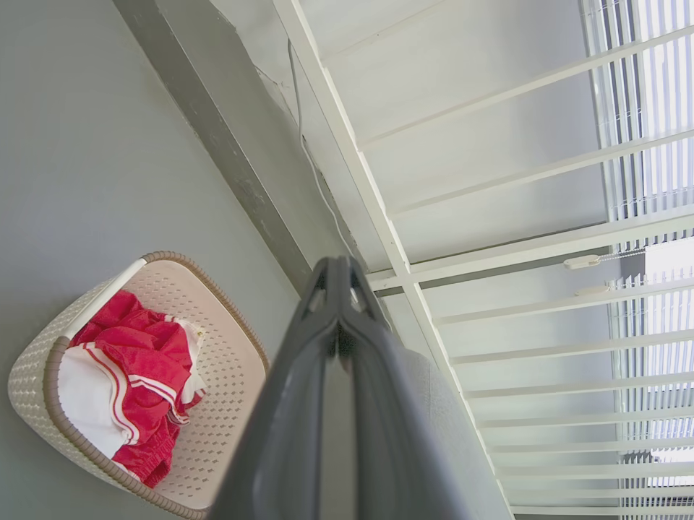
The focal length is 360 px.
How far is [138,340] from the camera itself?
0.436 m

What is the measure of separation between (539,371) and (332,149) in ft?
3.208

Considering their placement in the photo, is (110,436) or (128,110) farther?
(128,110)

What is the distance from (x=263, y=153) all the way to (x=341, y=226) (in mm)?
407

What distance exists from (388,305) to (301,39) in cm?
93.6

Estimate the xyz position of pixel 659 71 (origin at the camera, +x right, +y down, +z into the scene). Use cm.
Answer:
(60.7, -36.7, 67.9)

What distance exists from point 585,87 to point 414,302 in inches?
27.35

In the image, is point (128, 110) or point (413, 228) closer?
point (128, 110)

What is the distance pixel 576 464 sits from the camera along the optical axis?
1.397 m

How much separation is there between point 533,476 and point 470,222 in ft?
3.678

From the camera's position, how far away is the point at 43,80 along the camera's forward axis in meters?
0.436

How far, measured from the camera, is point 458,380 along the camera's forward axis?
4.095ft

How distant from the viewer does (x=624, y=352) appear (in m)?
1.087

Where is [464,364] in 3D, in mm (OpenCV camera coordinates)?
(387, 346, 1206)

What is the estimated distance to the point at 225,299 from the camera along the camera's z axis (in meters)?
0.476

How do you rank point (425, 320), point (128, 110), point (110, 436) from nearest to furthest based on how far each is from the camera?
point (110, 436) < point (128, 110) < point (425, 320)

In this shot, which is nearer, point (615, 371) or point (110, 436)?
point (110, 436)

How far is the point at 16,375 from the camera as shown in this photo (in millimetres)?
326

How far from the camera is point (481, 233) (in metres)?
1.160

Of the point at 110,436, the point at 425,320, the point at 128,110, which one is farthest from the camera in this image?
the point at 425,320

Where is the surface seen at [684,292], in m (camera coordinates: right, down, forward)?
(0.884, 0.085, 0.947)

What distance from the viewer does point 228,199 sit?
74.6 cm

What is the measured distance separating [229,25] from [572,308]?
1.127 m
